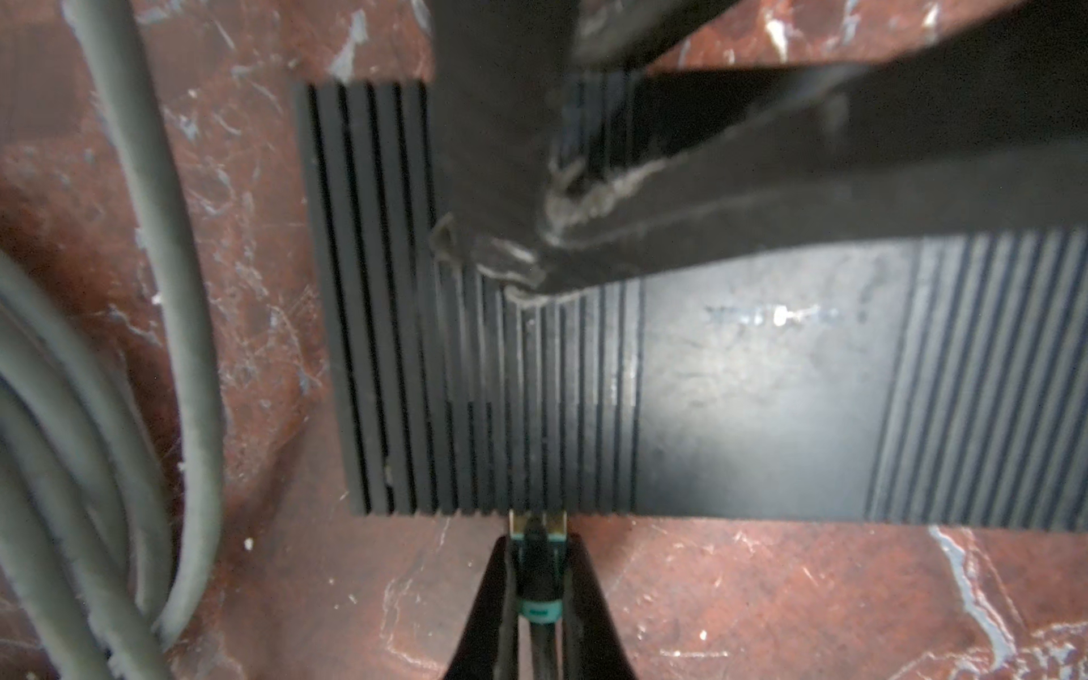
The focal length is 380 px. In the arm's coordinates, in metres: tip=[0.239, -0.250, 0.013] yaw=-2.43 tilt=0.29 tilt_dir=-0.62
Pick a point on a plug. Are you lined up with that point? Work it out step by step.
Plug: pixel (534, 573)
Spot straight below the gripper: (538, 560)
Offset right in the picture ≈ 0.000 m
Offset up in the picture ≈ 0.004 m
Picture right, in the arm's axes = (cos(yaw), sin(yaw)) = (cos(-2.43), sin(-2.43)) = (-0.757, -0.653)
Picture up, in the arm's axes = (-sin(yaw), cos(yaw)) = (0.653, -0.757)
Move = offset right × picture right + offset up × picture up = 0.000 × (-0.757, -0.653) + 0.004 × (0.653, -0.757) = (0.003, -0.003) m
Goal = tip + move = (0.239, -0.250) + (0.003, -0.003) = (0.242, -0.253) m
Distance to move = √(0.003² + (-0.003)²) = 0.004 m
Lined up (within 0.02 m)? 0.004 < 0.02, so yes
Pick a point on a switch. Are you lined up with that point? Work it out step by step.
Switch: pixel (735, 400)
Spot straight below the gripper: (538, 560)
Offset right in the picture ≈ 0.033 m
Offset up in the picture ≈ 0.047 m
Picture right, in the arm's axes = (cos(yaw), sin(yaw)) = (cos(-2.43), sin(-2.43)) = (-0.757, -0.653)
Picture up, in the arm's axes = (-sin(yaw), cos(yaw)) = (0.653, -0.757)
Move = offset right × picture right + offset up × picture up = 0.033 × (-0.757, -0.653) + 0.047 × (0.653, -0.757) = (0.006, -0.057) m
Goal = tip + move = (0.239, -0.250) + (0.006, -0.057) = (0.245, -0.307) m
Distance to move = √(0.006² + (-0.057)²) = 0.057 m
Lined up (within 0.02 m)? 0.057 ≥ 0.02, so no
